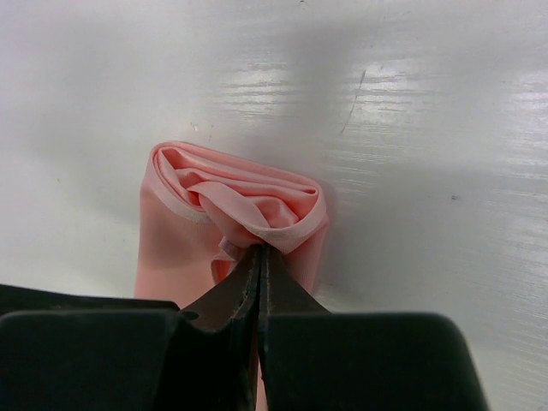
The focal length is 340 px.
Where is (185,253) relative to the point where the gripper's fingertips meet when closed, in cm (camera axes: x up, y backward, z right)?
(-0.2, -1.4, -3.8)

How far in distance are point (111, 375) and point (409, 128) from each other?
0.360 ft

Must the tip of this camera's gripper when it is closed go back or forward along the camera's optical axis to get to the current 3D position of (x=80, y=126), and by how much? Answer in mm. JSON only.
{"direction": "forward", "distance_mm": 39}

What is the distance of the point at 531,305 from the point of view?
0.363 ft

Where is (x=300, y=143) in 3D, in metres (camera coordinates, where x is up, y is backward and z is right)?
(0.025, -0.131, 0.009)

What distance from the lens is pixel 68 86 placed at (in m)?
0.183

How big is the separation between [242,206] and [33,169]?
173 mm

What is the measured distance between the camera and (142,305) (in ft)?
0.393

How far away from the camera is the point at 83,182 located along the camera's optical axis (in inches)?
7.91

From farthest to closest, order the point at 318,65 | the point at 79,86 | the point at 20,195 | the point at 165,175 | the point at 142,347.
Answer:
the point at 20,195 > the point at 79,86 > the point at 165,175 > the point at 318,65 > the point at 142,347

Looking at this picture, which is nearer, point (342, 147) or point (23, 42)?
point (342, 147)

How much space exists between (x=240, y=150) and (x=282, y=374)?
0.401 feet

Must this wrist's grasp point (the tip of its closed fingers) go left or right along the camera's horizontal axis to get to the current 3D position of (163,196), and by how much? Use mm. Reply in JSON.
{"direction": "left", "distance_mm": 43}

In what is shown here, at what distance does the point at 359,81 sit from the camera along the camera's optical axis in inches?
4.54

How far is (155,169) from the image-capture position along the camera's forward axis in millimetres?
148

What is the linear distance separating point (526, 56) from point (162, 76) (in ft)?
0.446

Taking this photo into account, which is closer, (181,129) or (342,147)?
(342,147)

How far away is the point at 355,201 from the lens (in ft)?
0.419

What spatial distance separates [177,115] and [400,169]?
0.328ft

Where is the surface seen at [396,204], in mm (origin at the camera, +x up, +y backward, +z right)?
(1, -121, 43)

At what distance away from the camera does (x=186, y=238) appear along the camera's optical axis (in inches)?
6.21

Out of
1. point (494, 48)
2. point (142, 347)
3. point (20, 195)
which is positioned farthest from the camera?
point (20, 195)

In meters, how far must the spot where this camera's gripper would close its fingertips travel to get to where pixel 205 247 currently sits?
0.028

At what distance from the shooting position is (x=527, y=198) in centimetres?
10.3

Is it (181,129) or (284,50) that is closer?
(284,50)

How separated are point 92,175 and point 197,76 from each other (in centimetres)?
9.7

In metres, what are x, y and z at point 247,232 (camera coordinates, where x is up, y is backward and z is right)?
(-0.010, -0.136, -0.011)
